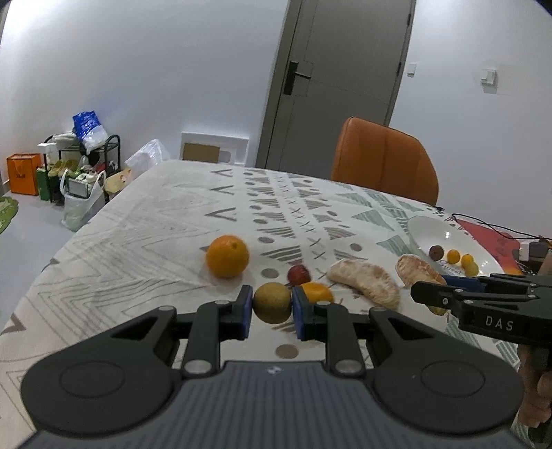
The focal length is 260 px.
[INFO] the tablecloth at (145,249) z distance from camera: 25 cm
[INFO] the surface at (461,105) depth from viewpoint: 94 cm
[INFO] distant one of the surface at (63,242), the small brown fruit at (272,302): the surface at (63,242)
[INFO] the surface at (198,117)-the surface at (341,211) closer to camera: the surface at (341,211)
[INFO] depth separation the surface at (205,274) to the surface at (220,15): 93 cm
